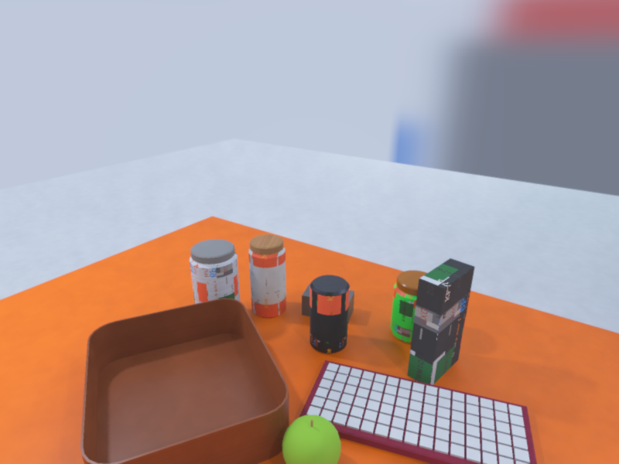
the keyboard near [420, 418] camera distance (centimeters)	57.9
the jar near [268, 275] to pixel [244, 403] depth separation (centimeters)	16.0
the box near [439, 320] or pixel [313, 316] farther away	pixel [313, 316]
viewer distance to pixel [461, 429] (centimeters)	55.9
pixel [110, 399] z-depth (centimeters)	62.3
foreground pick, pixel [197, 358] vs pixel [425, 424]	pixel [425, 424]
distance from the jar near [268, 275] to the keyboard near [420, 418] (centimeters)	35.0
